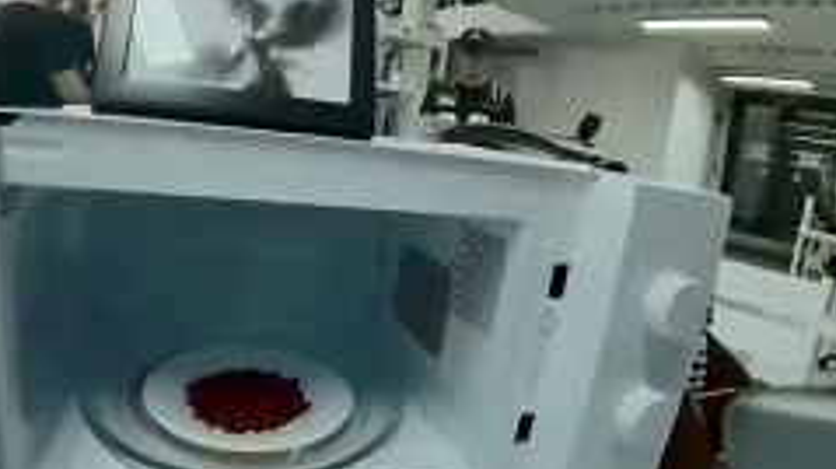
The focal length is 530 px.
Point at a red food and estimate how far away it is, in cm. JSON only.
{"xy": [250, 404], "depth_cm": 36.3}
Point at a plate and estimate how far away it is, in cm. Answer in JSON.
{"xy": [166, 404], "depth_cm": 34.5}
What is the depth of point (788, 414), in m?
0.115
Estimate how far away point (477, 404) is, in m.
0.333
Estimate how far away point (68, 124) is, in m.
0.213
